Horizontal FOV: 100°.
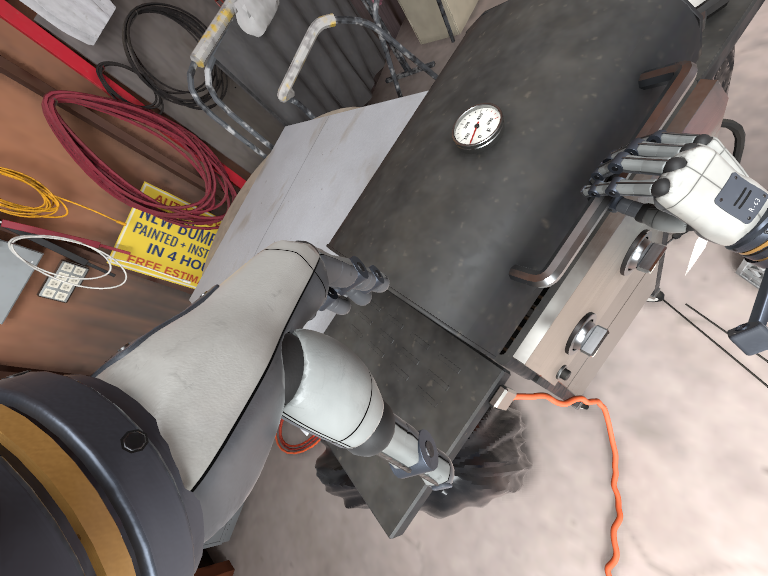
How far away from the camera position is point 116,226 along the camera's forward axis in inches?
66.85

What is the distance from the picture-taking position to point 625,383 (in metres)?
1.092

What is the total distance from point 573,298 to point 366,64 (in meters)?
2.283

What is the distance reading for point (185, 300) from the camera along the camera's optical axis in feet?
6.549

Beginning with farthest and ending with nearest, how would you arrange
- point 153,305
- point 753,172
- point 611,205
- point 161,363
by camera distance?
1. point 153,305
2. point 753,172
3. point 611,205
4. point 161,363

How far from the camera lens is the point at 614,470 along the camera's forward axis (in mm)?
1018

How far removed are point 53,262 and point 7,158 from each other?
1.528 ft

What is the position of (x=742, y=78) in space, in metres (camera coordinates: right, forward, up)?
(1.356, 1.215, 0.792)

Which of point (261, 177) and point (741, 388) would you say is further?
point (261, 177)

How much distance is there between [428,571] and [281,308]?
5.162 ft

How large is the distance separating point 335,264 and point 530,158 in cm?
38.6

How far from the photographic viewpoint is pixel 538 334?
49.1cm

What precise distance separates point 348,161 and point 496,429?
1050 mm

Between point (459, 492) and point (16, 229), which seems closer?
point (459, 492)

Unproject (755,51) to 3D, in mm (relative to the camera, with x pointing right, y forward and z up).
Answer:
(1413, 1223, 900)

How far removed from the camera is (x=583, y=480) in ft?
3.493

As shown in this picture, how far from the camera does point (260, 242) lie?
4.646ft

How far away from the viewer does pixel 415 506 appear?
521 millimetres

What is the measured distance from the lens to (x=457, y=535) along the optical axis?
1.216m

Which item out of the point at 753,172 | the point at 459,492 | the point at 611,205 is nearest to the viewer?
the point at 611,205

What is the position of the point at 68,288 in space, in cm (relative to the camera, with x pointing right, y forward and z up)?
(-153.7, 156.5, -0.2)

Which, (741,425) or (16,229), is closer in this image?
(741,425)

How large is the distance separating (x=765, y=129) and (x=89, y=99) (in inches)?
102.91
